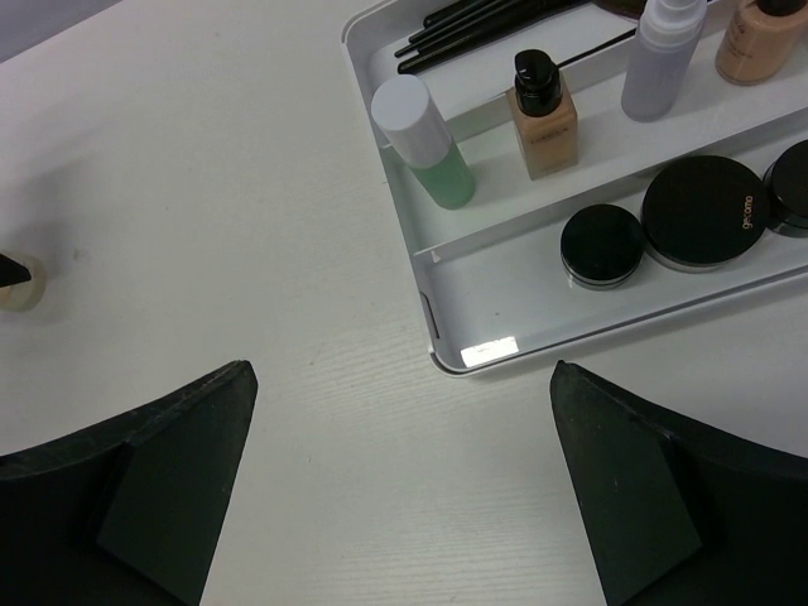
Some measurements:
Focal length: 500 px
In the camera view, does sliding the green bottle located at [405, 112] toward the tan bottle located at [543, 107] mean moving it left or right?
Answer: right
Scanning the image left to right, which of the green bottle located at [405, 112] or the tan bottle located at [543, 107] would the arm reach last?
Answer: the tan bottle
